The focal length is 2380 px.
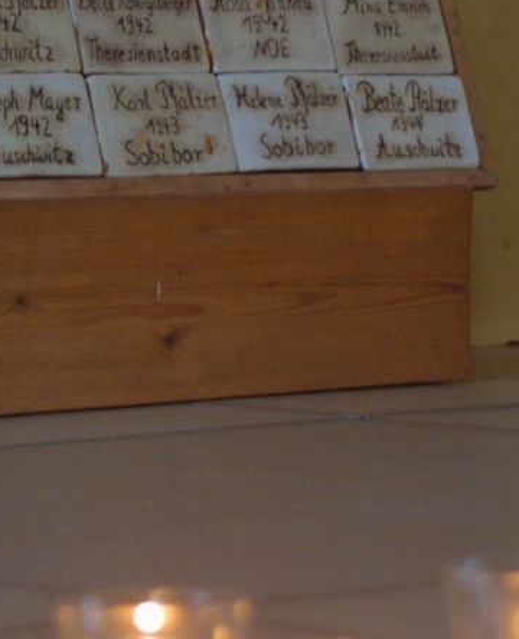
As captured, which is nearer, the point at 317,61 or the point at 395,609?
the point at 395,609

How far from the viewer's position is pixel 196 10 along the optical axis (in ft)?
8.61

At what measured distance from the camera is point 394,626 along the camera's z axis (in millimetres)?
1359

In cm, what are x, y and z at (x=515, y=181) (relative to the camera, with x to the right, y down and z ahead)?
(35, -19, 330)

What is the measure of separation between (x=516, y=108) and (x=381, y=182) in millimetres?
682

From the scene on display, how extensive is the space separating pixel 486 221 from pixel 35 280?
3.29 feet

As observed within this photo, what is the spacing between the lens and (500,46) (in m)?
3.28

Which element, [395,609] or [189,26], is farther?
[189,26]

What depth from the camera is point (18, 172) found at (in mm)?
2420

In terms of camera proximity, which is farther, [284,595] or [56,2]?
[56,2]

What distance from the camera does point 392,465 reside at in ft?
6.76

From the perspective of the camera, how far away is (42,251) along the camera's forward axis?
243 centimetres

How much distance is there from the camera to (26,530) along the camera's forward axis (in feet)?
5.63

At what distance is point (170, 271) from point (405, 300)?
0.33 metres

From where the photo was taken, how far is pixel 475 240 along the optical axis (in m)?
3.23

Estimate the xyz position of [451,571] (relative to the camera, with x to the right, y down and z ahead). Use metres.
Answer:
(0.09, 0.12, 1.14)

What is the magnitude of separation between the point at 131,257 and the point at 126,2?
293 millimetres

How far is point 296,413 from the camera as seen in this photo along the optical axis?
96.7 inches

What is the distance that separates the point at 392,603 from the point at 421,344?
1317 mm

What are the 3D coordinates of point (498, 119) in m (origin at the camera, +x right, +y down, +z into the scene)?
(0.33, -0.28, 3.28)

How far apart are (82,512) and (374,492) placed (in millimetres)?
248
